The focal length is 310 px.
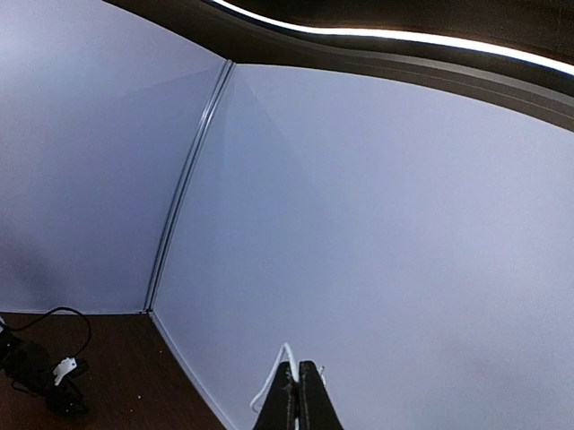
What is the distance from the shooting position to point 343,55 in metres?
2.561

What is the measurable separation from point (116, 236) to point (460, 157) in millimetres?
965

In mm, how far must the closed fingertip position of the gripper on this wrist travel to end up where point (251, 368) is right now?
676

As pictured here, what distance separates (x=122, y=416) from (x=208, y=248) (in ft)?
1.724

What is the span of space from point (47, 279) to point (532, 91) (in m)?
2.905

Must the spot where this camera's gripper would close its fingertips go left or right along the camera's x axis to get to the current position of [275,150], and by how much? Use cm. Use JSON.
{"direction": "left", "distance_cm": 3.9}

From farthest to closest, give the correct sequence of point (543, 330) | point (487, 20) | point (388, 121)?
point (487, 20)
point (388, 121)
point (543, 330)

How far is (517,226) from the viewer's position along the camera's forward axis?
367 mm

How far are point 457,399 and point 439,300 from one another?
0.176 m

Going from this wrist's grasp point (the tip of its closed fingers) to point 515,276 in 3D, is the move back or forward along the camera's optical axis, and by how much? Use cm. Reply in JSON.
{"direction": "forward", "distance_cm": 26.8}

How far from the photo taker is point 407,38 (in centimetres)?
188.7

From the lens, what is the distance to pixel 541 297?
32.7 cm

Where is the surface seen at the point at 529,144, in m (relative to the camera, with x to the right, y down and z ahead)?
(0.367, -0.106, 0.361)

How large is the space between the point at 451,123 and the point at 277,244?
17.14 inches

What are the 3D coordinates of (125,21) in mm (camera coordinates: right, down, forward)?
(-452, -523, 627)

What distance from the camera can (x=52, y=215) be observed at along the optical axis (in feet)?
2.289

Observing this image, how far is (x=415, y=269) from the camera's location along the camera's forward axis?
0.470 metres

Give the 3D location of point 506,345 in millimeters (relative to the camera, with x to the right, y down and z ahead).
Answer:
(324, 200, 350)

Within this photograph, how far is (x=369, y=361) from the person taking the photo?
496mm

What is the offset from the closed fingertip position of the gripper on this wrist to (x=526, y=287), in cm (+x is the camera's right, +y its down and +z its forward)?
(34.5, 5.4, 25.3)

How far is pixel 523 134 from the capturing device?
0.368m

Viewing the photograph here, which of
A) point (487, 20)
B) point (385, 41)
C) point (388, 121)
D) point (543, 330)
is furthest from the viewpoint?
point (385, 41)

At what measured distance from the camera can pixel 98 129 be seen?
0.712 metres

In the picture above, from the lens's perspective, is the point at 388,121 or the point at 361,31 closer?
the point at 388,121

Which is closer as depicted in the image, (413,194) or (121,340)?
(413,194)

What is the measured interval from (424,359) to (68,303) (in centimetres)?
105.3
